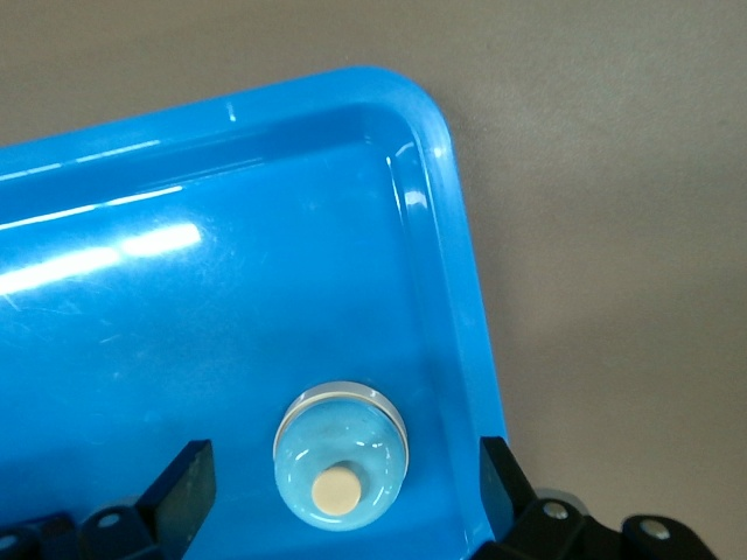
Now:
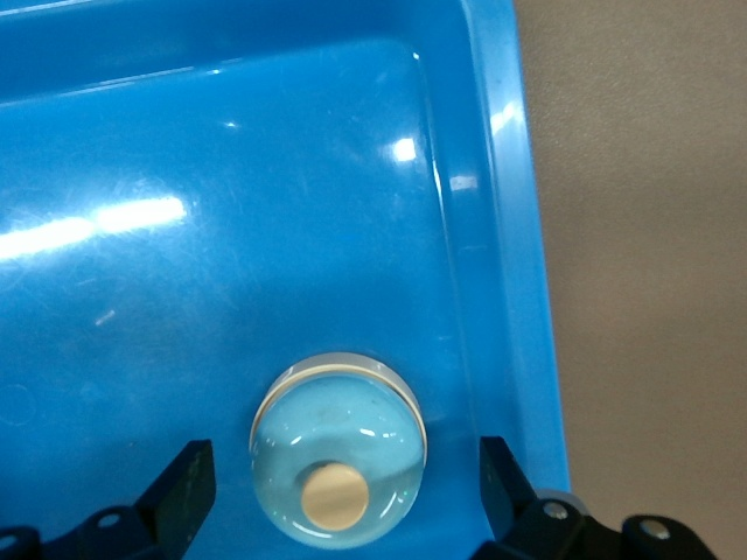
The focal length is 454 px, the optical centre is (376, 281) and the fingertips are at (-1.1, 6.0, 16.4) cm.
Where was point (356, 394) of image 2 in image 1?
[351, 415]
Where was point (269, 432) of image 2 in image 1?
[287, 445]
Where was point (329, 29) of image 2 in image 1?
[318, 137]
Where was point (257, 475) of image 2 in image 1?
[280, 478]
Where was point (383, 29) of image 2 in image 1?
[357, 136]
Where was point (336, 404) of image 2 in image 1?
[336, 423]
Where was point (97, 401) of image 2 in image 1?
[154, 422]
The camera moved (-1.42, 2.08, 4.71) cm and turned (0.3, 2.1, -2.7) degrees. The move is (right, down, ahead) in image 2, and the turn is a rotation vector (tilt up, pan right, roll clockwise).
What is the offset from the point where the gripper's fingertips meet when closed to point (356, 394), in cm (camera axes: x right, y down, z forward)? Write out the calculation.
Match in image 1: (351, 415)
Lens distortion: small
Without the rotation = (351, 415) rotated by (-0.3, -2.1, 2.7) degrees = (328, 416)
Parallax in x = 328 - 356 = -28 px
Pixels from centre = 328 - 376 = -48 px
Depth = (focal length * move right - pixels from centre * move ahead) / parallax = (454 * (-1.42) - (-48) * 4.71) / (-28) = (-644.68 - (-226.08)) / (-28) = -418.6 / (-28) = 15.0 cm
Right of the camera = (x - centre x) * depth / focal length = (356 - 376) * 15.0 / 454 = -0.7 cm
Down from the camera = (y - centre y) * depth / focal length = (394 - 281) * 15.0 / 454 = 3.7 cm
Offset = (right, down, depth) - fingertips = (-0.7, 3.7, 15.0) - (-1.1, 6.0, 16.4) = (0.4, -2.3, -1.4) cm
If I closed now, would that point be between the fingertips? no
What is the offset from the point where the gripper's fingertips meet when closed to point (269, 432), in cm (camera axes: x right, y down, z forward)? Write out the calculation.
Match in image 1: (287, 445)
Lens distortion: small
Without the rotation = (287, 445) rotated by (-0.3, -2.1, 2.7) degrees = (262, 444)
Parallax in y = 444 - 432 = 12 px
Pixels from centre = 444 - 281 = 163 px
Depth = (focal length * move down - pixels from centre * move ahead) / parallax = (454 * 2.08 - 163 * 4.71) / 12 = (944.32 - 767.73) / 12 = 176.59 / 12 = 14.7 cm
Right of the camera = (x - centre x) * depth / focal length = (269 - 376) * 14.7 / 454 = -3.5 cm
Down from the camera = (y - centre y) * depth / focal length = (432 - 281) * 14.7 / 454 = 4.9 cm
Offset = (right, down, depth) - fingertips = (-3.5, 4.9, 14.7) - (-1.1, 6.0, 16.4) = (-2.4, -1.1, -1.7) cm
If I closed now, would that point be between the fingertips? maybe
